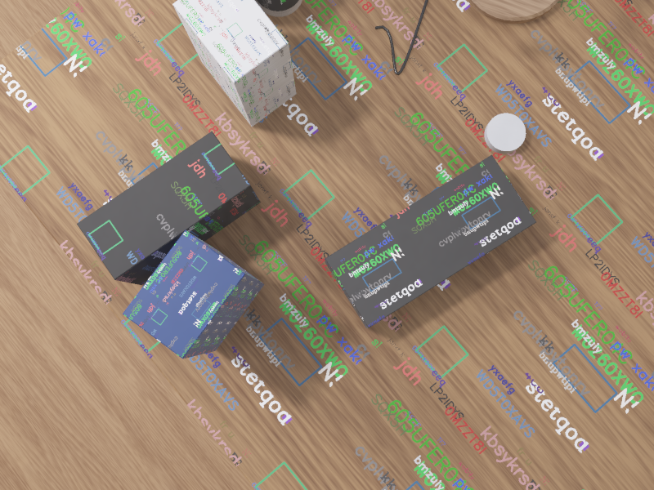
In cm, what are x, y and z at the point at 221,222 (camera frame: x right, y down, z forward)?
(-11.0, -2.4, 76.3)

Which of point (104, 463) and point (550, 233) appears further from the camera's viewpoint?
point (104, 463)

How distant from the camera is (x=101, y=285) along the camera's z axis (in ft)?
2.589

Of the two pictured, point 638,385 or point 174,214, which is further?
point 638,385

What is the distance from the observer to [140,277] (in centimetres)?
74.9

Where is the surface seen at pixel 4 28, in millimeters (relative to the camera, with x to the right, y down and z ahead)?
(-655, -441, 1477)

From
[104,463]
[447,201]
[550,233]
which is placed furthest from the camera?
[104,463]

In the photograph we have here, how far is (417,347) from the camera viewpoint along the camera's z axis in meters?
0.780

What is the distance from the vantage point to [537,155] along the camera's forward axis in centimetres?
80.1

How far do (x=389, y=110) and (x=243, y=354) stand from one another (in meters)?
0.311

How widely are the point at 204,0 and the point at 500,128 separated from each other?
1.115 feet

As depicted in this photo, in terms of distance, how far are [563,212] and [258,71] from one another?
366mm

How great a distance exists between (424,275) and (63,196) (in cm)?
40.3

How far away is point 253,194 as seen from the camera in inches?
29.22

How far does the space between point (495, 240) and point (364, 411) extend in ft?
0.744

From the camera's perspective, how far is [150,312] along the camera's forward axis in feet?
2.007

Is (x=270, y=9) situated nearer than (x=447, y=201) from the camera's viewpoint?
No

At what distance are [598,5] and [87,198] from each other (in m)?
0.608

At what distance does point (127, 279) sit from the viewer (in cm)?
72.3

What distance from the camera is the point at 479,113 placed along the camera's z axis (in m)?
0.806

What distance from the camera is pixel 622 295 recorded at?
784 mm

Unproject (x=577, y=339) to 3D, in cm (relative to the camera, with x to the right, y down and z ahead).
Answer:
(26.8, 10.1, 77.9)

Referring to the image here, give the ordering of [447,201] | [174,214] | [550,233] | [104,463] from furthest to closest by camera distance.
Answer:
[104,463] > [550,233] > [447,201] > [174,214]
